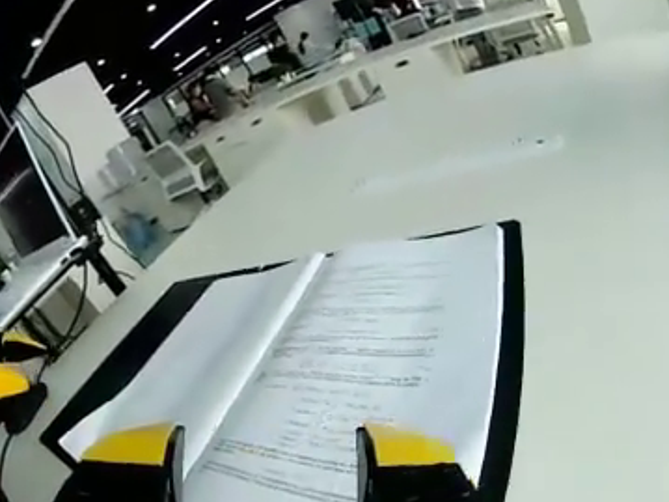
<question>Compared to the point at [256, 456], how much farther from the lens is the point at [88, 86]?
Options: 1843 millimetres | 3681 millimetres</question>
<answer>3681 millimetres</answer>
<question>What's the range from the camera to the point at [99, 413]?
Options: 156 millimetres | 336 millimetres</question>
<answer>336 millimetres</answer>
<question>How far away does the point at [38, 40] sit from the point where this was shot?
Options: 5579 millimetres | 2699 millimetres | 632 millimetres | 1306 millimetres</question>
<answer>2699 millimetres</answer>
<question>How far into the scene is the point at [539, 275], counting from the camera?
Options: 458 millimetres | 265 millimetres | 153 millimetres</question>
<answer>265 millimetres</answer>
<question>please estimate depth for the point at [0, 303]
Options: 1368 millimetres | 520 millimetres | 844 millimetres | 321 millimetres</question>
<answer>520 millimetres</answer>
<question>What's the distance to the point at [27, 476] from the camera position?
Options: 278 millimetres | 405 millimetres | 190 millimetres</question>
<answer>278 millimetres</answer>
